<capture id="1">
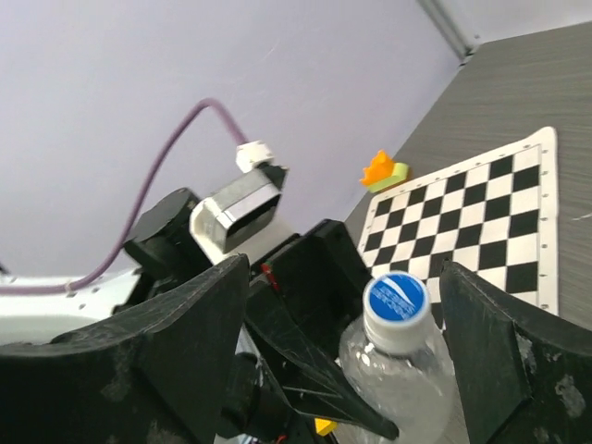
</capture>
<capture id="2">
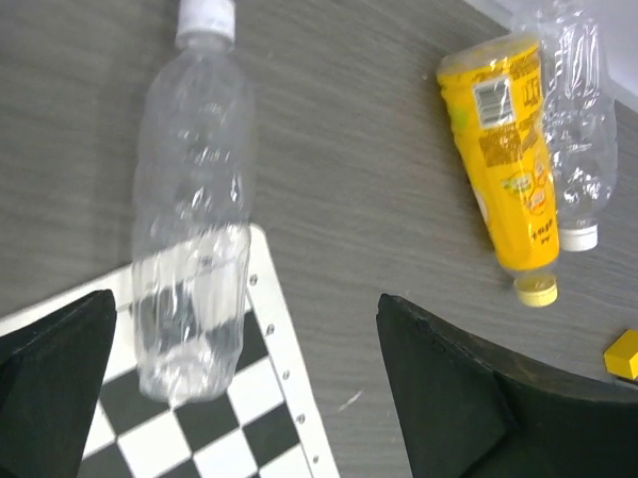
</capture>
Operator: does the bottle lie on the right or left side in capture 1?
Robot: right
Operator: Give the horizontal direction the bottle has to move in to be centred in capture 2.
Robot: right
